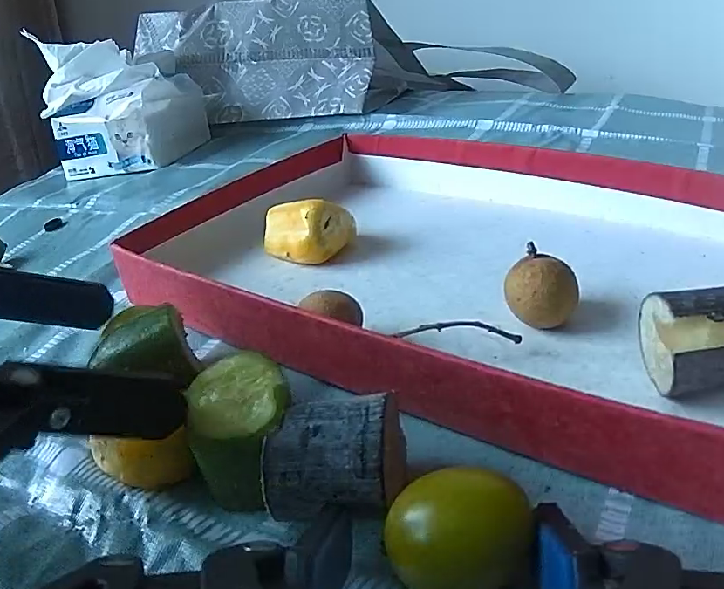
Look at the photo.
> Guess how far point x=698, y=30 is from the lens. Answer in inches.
The depth is 25.7 in.
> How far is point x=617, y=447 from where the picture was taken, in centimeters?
It's roughly 15.7 cm from the lens.
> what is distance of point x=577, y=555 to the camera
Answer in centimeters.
Approximately 9.1 cm.
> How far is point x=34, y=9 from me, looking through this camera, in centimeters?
Approximately 107.5 cm.
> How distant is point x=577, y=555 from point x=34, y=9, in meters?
Close to 1.344 m.
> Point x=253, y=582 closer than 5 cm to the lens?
No.
